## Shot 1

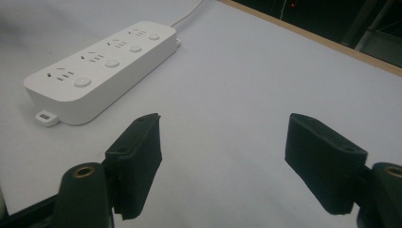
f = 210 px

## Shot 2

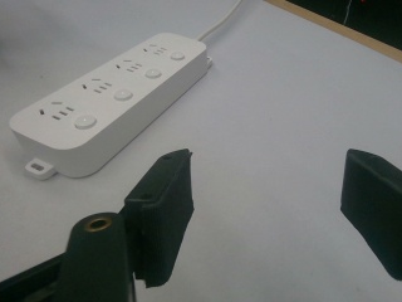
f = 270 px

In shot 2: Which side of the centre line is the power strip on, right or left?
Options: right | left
left
